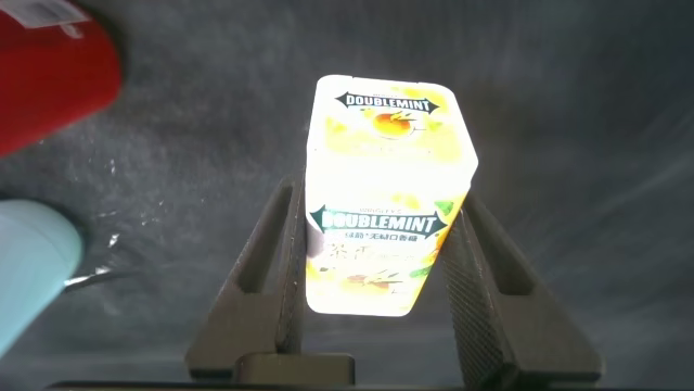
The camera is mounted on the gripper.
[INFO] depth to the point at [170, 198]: 230mm.
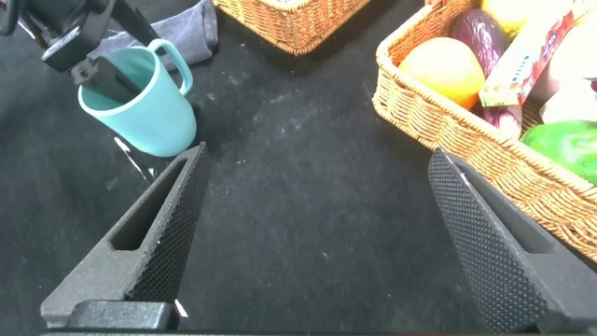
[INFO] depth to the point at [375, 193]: 282mm.
